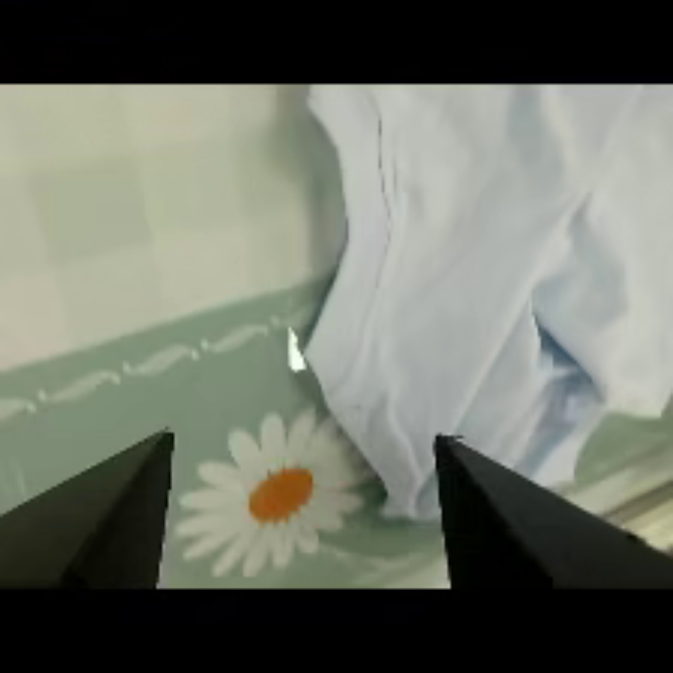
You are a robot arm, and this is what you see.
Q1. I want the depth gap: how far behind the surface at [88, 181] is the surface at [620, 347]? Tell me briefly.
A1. Around 6.0 in, I think.

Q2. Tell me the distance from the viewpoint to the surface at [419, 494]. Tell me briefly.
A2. Around 17.1 in.

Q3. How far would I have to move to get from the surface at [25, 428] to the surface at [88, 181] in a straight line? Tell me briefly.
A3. Close to 4.2 in.

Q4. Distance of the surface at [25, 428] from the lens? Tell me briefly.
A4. 11.7 in, roughly.

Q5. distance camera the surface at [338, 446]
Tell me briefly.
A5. Roughly 15.5 in from the viewpoint.

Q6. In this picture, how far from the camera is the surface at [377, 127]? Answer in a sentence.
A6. I'd estimate 12.2 in.

